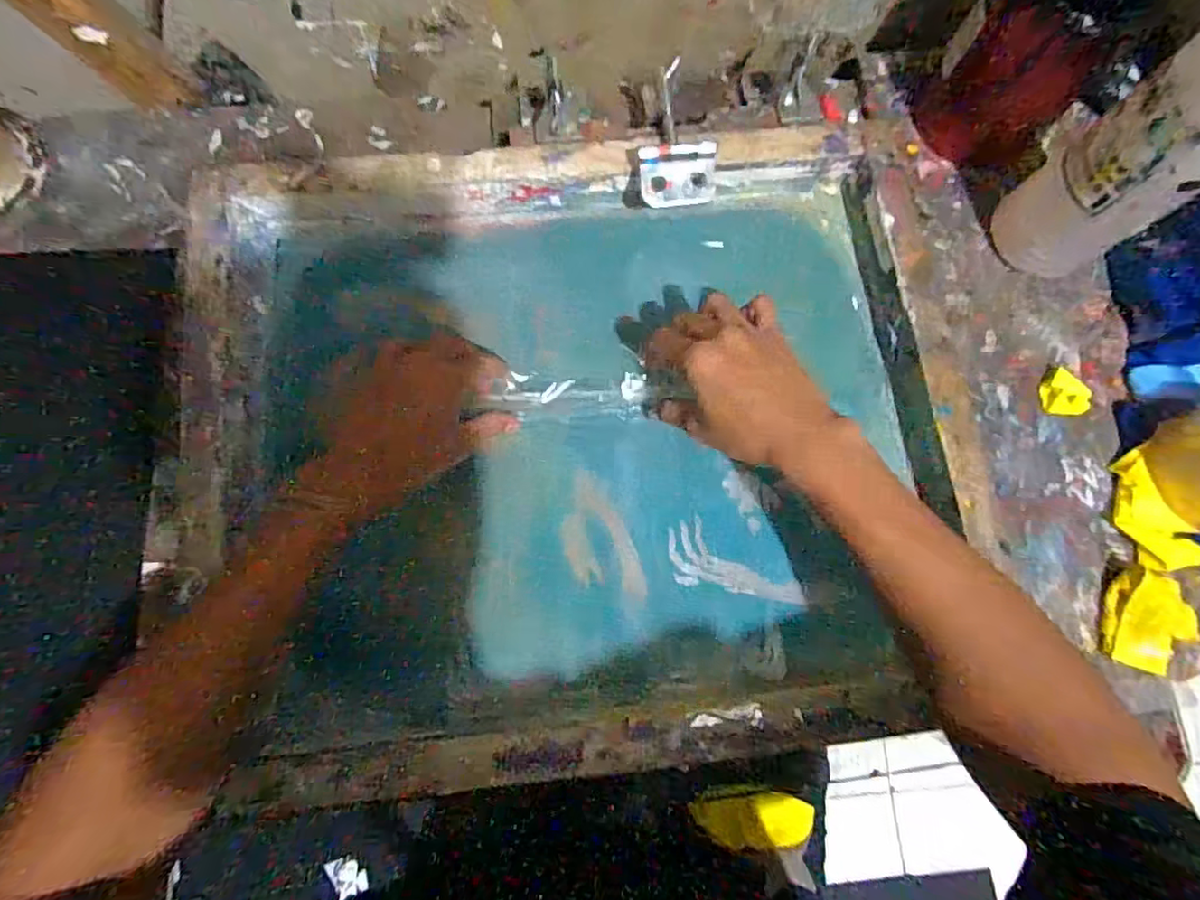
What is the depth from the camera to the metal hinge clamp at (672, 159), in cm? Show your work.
Opposite edges: (678, 57), (672, 208)
Actual span across the line of sight ≈ 12.1 cm
Apparent span = sqrt((678 - 672)^2 + (208 - 57)^2) = 151 px
Focal length ≈ 590 px
Depth = focal length * actual span / apparent span = 590 * 12.1 / 151 = 47.3 cm
